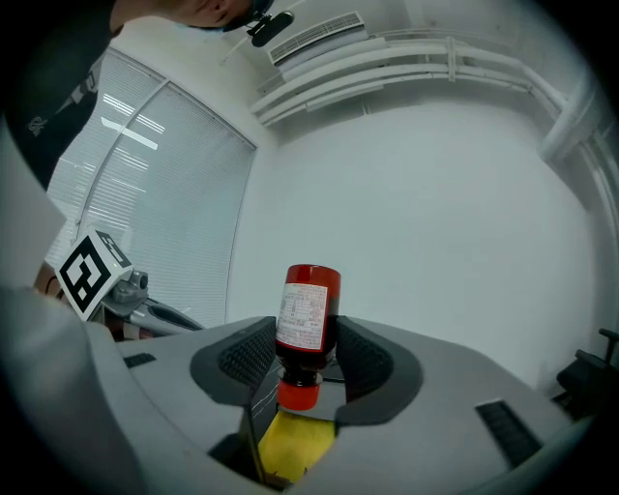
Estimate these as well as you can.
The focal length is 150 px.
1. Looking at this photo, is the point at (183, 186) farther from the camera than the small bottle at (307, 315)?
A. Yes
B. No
A
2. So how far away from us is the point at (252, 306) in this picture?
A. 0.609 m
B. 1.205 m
B
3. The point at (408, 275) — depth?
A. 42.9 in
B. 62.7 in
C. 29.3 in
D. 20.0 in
C
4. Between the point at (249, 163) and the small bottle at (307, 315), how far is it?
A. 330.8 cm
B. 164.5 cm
B
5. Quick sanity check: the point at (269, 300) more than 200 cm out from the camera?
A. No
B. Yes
A
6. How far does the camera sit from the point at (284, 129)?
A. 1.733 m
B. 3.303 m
A
